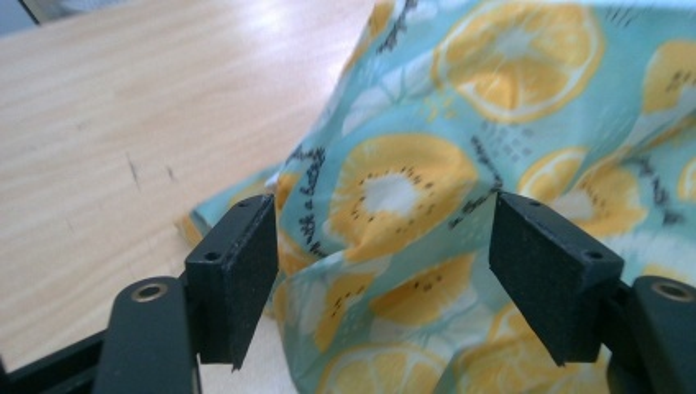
- Find out if the surface at column 219, row 355 is farther than 3.1 centimeters from the camera
Return a boolean.
= true
- How much distance separates the camera from the surface at column 79, row 265? Use cm. Digits only.
= 19.5
- Give the depth of the surface at column 240, row 258 relative to the camera. Use cm. Digits only.
= 7.4
